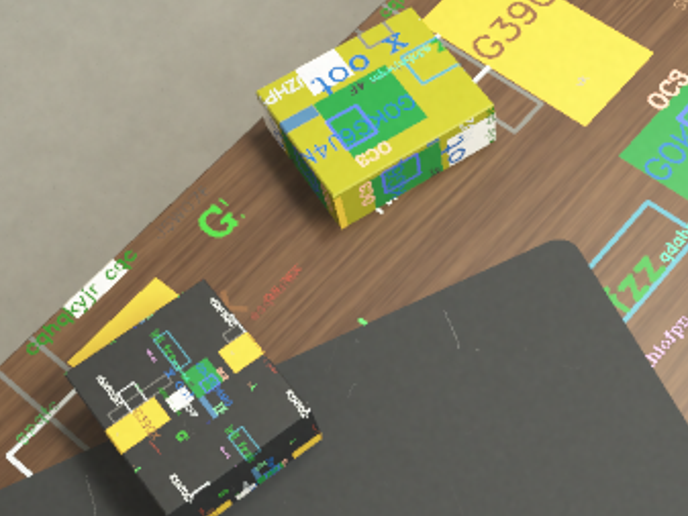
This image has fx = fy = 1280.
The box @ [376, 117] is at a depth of 58.2 cm.
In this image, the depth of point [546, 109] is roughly 60.6 cm.
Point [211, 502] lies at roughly 51.2 cm from the camera.
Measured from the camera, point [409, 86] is 58.8 cm away.
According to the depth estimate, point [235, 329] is 53.2 cm from the camera.
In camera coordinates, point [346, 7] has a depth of 182.9 cm.
